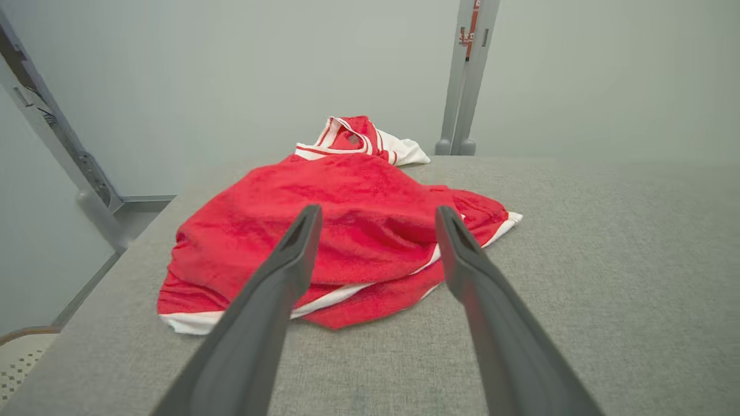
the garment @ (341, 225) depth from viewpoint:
221 mm
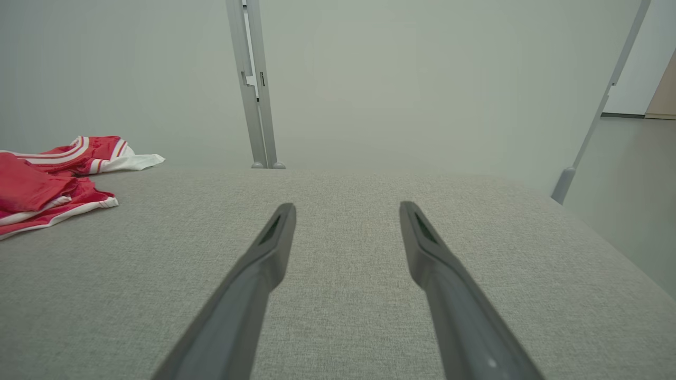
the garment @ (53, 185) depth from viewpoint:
339 mm
